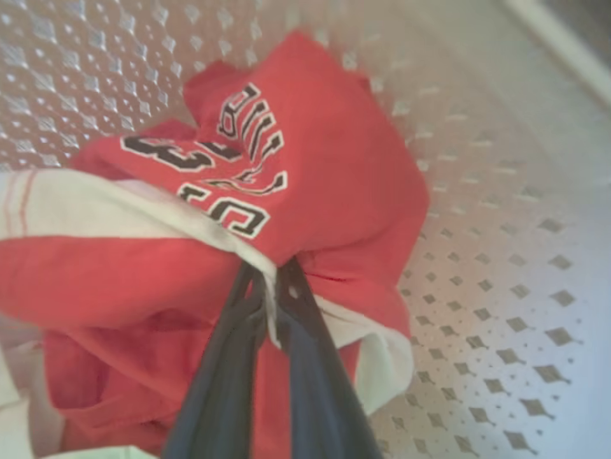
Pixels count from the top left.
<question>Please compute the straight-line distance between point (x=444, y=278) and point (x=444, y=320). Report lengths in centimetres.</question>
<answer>about 2.0 cm</answer>
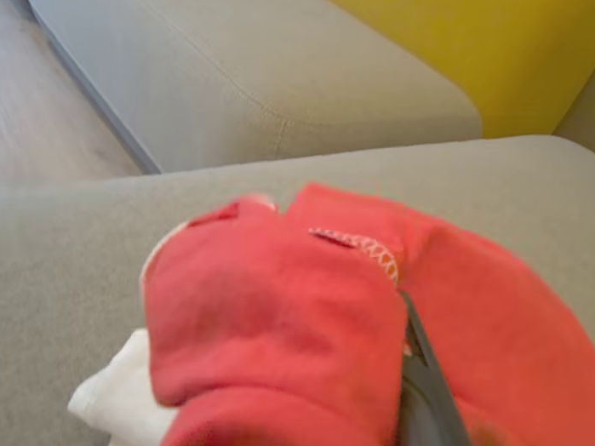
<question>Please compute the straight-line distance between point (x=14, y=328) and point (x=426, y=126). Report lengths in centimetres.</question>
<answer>about 59.0 cm</answer>
